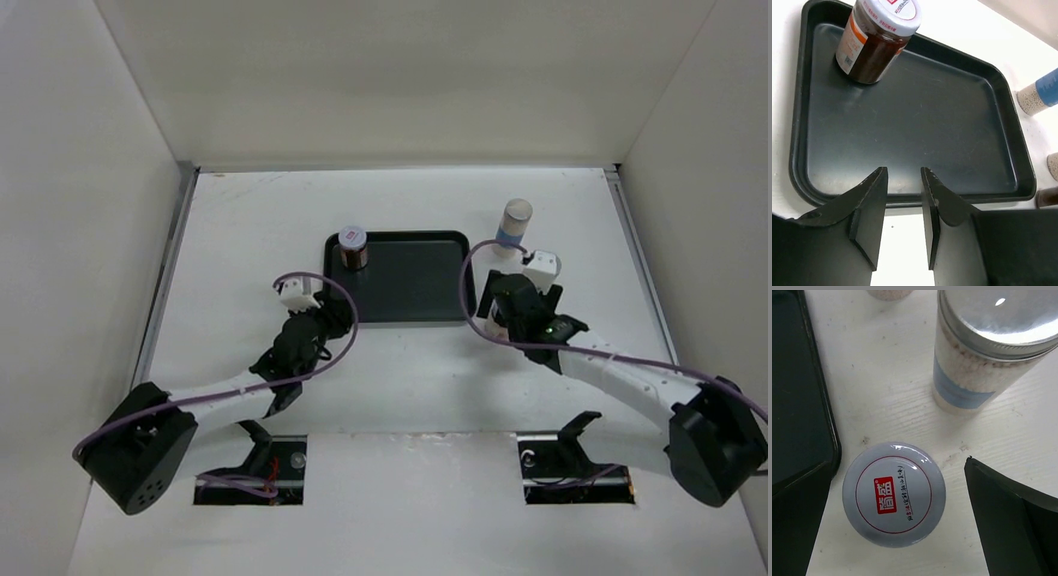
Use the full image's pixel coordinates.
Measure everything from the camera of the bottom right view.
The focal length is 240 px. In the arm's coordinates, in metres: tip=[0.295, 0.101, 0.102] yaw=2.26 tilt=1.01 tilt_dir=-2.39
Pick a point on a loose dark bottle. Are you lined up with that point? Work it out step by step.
Loose dark bottle: at (894, 494)
Going straight down, the gripper lands at: (897, 465)
Gap right in the image ≈ 0.001 m
Gap up in the image ≈ -0.016 m
Image right, in the arm's axes = (cos(yaw), sin(yaw)) = (cos(2.26), sin(2.26)) = (-0.636, 0.772)
Image up, in the arm's axes = (-sin(yaw), cos(yaw)) = (-0.772, -0.636)
Move = gap right · image right + gap up · image up = 0.001 · (-0.636, 0.772) + (-0.016) · (-0.772, -0.636) = (0.012, 0.011) m
New position = tip + move = (0.295, 0.101) + (0.012, 0.011) = (0.307, 0.112) m
Distance to move = √(0.012² + 0.011²) = 0.016 m
Lined up (within 0.02 m)? 0.016 < 0.02, so yes
